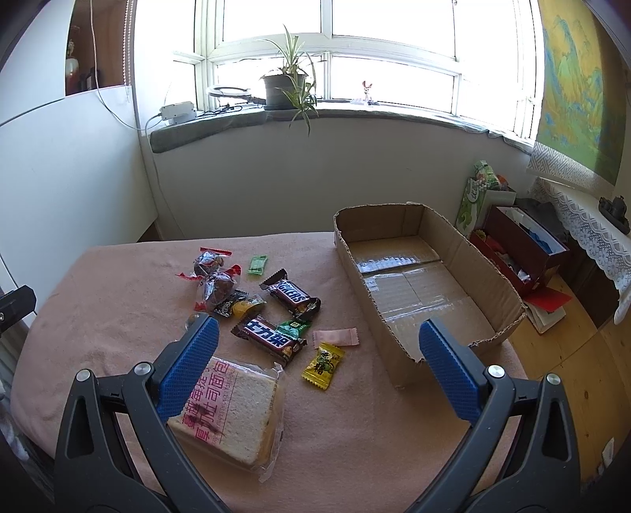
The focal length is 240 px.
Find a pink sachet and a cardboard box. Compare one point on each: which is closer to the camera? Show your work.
Pink sachet: pixel (336, 337), depth ≈ 25.4 cm
Cardboard box: pixel (410, 268), depth ≈ 34.3 cm
Comparison: 25.4 < 34.3
Answer: pink sachet
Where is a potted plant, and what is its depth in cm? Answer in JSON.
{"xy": [294, 81], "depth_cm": 51.1}
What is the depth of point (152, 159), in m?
0.659
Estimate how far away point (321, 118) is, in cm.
64.7
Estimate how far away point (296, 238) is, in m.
0.414
